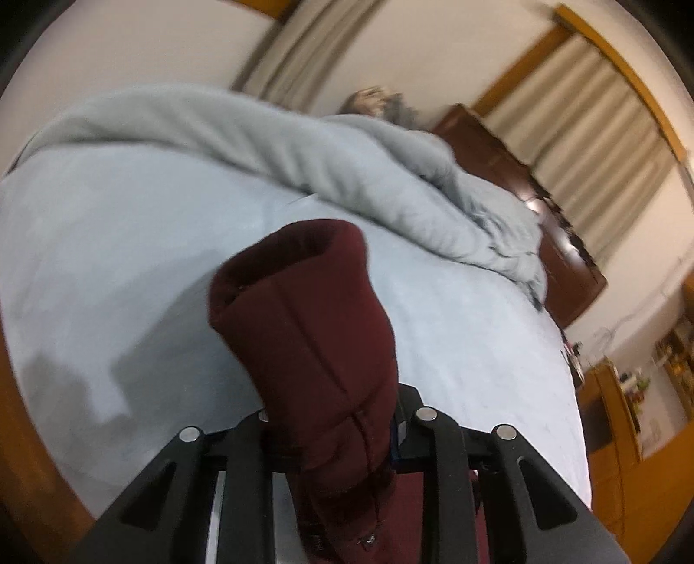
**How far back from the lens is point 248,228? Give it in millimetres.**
297 millimetres

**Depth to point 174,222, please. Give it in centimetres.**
22.8 centimetres

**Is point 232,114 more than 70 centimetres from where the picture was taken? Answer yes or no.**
no

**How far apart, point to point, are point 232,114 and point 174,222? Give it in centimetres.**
20.8 centimetres

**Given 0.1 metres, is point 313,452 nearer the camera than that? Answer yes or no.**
yes

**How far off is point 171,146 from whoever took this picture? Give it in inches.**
11.0 inches

